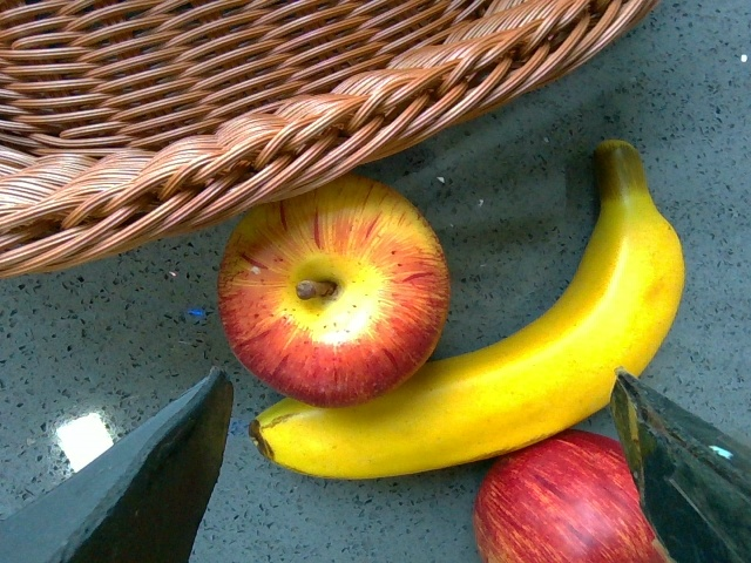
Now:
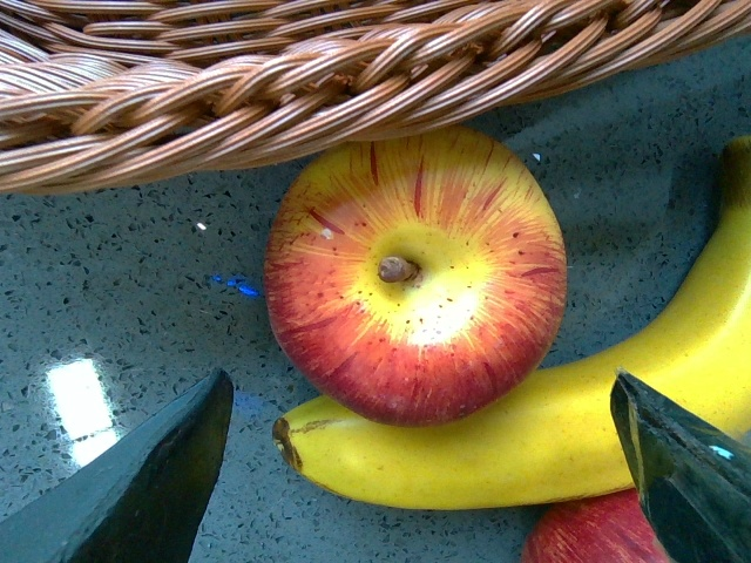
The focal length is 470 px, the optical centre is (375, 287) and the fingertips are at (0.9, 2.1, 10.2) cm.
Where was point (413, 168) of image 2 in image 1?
[310, 214]
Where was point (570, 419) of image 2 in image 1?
[484, 388]
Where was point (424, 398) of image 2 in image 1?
[343, 381]
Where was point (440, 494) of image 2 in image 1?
[386, 462]
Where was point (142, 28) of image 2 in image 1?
[105, 128]
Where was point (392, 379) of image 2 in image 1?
[317, 370]
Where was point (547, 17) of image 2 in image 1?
[383, 99]
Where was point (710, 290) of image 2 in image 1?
[593, 269]
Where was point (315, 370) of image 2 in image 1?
[261, 372]
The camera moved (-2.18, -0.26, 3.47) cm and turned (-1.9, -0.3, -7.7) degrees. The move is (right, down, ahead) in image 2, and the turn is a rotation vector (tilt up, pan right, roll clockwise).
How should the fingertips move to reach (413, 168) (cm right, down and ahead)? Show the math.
In image 1: (310, 214)
Lens distortion: small
Corrected for the turn = (310, 214) rotated by (1.9, 0.3, 7.7) degrees = (324, 190)
Shift in x = 324 − 413 = -89 px
Pixels from centre = 324 − 375 = -51 px
Depth = (focal length × move right − pixels from centre × move ahead) ÷ shift = (470 × (-2.18) − (-51) × 3.47) ÷ (-89) = (-1024.6 − (-176.97)) ÷ (-89) = -847.63 ÷ (-89) = 9.5 cm
Right of the camera = (x − centre x) × depth ÷ focal length = (413 − 375) × 9.5 ÷ 470 = 0.8 cm
Down from the camera = (y − centre y) × depth ÷ focal length = (168 − 287) × 9.5 ÷ 470 = -2.4 cm
From the fingertips = (right, down, depth) − fingertips = (0.8, -2.4, 9.5) − (0.9, 2.1, 10.2) = (-0.1, -4.5, -0.7) cm
Is that point where the fingertips would close? no
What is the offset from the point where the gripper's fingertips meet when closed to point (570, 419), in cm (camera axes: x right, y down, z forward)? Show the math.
In image 1: (484, 388)
Lens distortion: small
Corrected for the turn = (484, 388) rotated by (1.9, 0.3, 7.7) degrees = (472, 386)
Shift in x = 472 − 570 = -98 px
Pixels from centre = 472 − 375 = 97 px
Depth = (focal length × move right − pixels from centre × move ahead) ÷ shift = (470 × (-2.18) − 97 × 3.47) ÷ (-98) = (-1024.6 − 336.59) ÷ (-98) = -1361.19 ÷ (-98) = 13.9 cm
Right of the camera = (x − centre x) × depth ÷ focal length = (570 − 375) × 13.9 ÷ 470 = 5.8 cm
Down from the camera = (y − centre y) × depth ÷ focal length = (419 − 287) × 13.9 ÷ 470 = 3.9 cm
From the fingertips = (right, down, depth) − fingertips = (5.8, 3.9, 13.9) − (0.9, 2.1, 10.2) = (4.9, 1.8, 3.7) cm
Is that point where the fingertips would close? no
